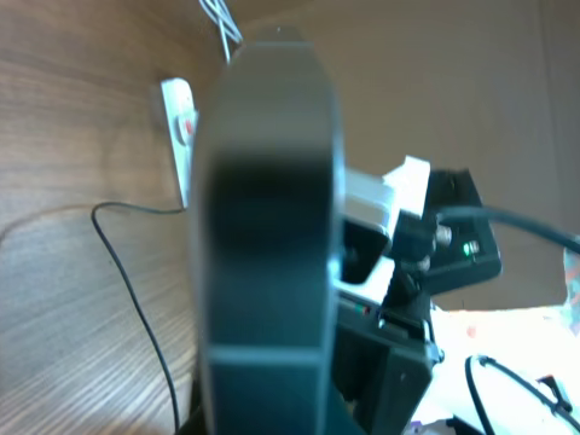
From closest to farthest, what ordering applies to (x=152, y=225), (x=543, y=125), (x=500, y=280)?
(x=152, y=225) < (x=543, y=125) < (x=500, y=280)

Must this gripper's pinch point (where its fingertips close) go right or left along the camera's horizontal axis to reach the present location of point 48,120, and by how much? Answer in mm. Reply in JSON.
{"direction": "left", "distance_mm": 236}

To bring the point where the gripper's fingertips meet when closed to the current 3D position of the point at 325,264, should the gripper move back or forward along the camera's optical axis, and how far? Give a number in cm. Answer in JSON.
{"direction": "back", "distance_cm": 4.9}

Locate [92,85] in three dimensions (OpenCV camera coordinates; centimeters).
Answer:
(-22.9, -15.3, 44.5)

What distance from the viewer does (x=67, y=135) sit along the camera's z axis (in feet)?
1.312

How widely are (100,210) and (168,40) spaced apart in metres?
0.337

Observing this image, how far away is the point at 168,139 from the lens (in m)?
0.584

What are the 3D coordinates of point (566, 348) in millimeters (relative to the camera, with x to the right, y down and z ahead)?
(1632, 776, 2350)

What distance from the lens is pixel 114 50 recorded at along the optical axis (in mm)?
491

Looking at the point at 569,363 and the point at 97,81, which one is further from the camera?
the point at 569,363

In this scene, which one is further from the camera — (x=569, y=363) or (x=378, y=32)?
(x=569, y=363)

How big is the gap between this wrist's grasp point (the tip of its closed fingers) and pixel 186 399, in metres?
0.522

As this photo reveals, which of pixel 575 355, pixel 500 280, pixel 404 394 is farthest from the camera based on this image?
pixel 575 355

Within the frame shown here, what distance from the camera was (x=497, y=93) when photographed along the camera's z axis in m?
0.863

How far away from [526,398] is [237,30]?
0.863 meters

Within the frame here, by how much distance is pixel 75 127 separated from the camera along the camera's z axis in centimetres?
41.2

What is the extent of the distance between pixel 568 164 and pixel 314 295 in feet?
3.346

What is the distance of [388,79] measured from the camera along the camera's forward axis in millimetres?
894

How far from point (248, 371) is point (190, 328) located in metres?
0.564

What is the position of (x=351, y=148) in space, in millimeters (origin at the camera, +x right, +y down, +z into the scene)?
(144, -164, 937)

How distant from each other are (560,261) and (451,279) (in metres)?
0.832

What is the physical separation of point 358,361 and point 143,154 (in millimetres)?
444

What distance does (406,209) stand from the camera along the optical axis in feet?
0.717

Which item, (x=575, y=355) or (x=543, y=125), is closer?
(x=543, y=125)

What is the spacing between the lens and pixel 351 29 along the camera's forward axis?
88.9 centimetres

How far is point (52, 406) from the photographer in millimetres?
344

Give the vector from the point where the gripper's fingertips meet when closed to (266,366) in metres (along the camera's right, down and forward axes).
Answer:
(0.001, -0.015, -0.045)
